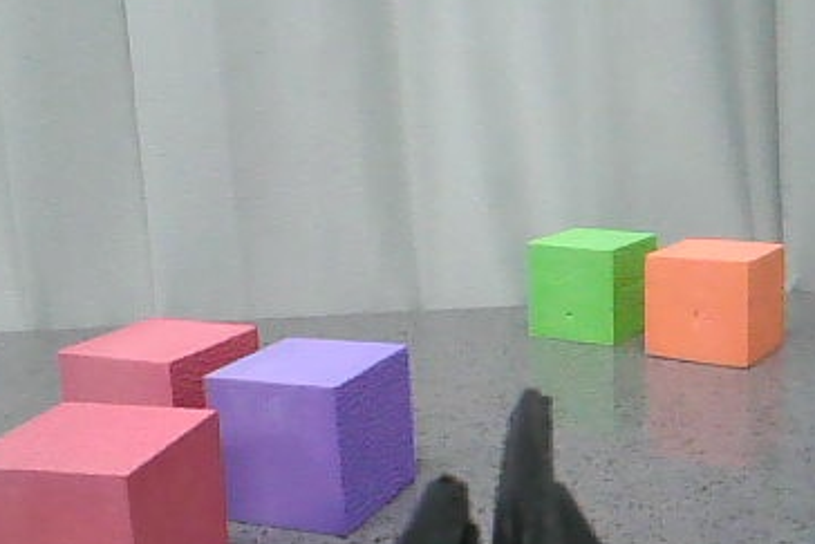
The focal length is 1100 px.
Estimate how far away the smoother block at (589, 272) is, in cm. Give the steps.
True size ≈ 7.1 cm
Endpoints: (585, 340), (593, 228)
Size in pixels = sqrt((593 - 585)^2 + (340 - 228)^2) = 112 px
Distance from the camera = focal length * true size / size in pixels = 1100 * 7.1 / 112 = 69.7 cm
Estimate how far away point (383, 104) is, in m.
0.758
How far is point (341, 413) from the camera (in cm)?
41.3
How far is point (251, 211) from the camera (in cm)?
76.2
